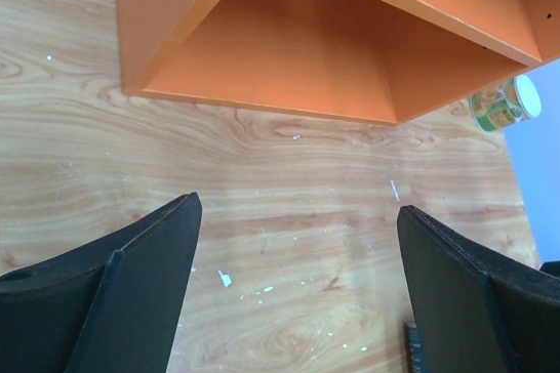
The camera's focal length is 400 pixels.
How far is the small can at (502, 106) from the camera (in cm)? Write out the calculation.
True size ~ 10.6 cm
Edge pixels: (474, 118), (536, 92)
Size in the image = sqrt((536 - 474)**2 + (118 - 92)**2) = 67 px
Depth = focal length * true size / size in the image = 400 * 10.6 / 67 = 63.3 cm
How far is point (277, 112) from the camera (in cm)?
40.0
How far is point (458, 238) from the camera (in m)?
0.107
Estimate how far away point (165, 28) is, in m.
0.245
